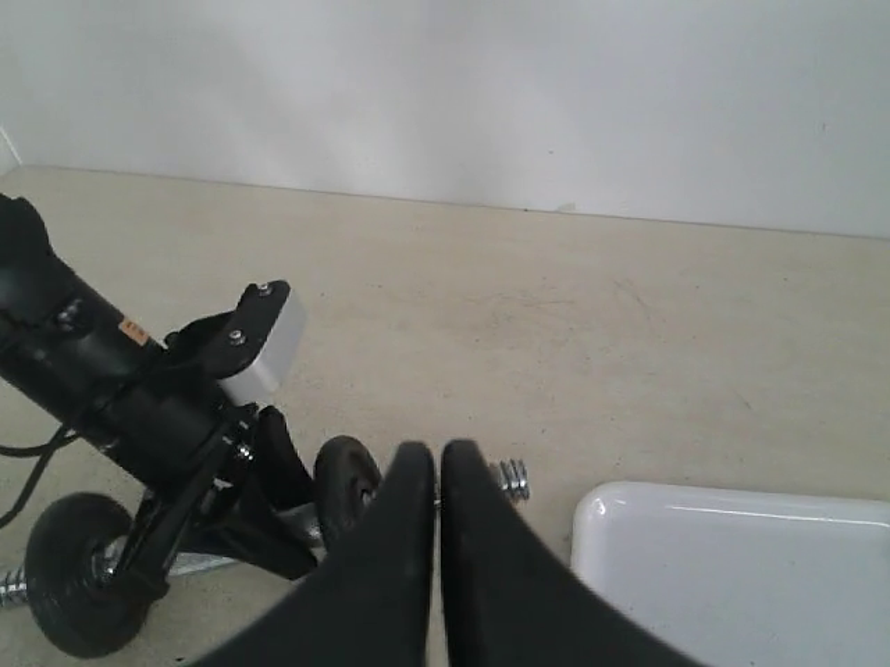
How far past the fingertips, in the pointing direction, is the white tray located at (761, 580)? 196 mm
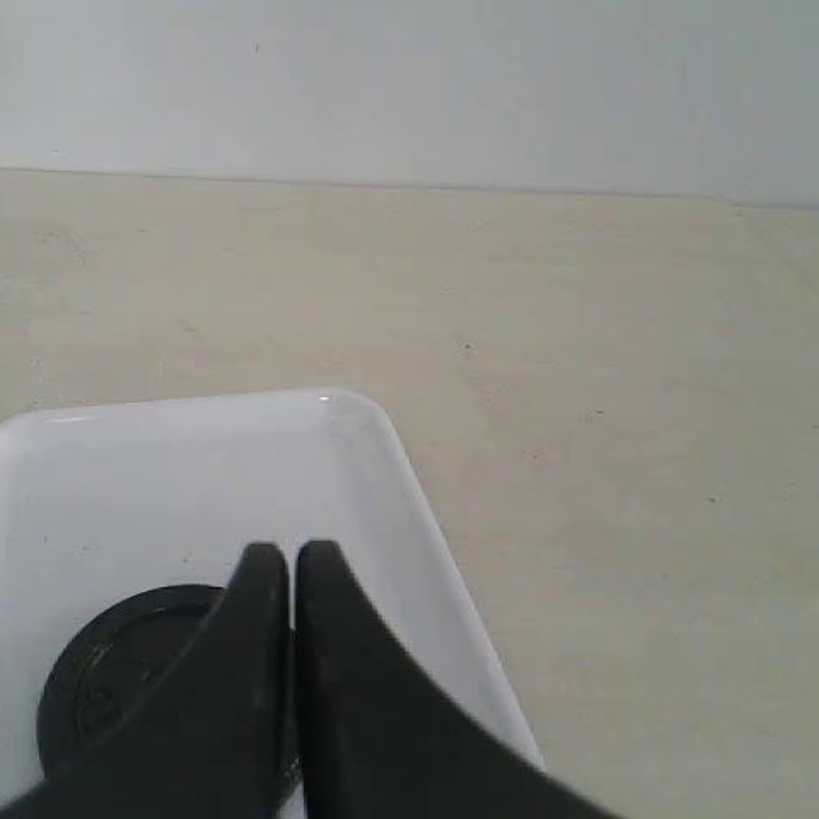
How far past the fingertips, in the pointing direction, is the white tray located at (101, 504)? 222 mm
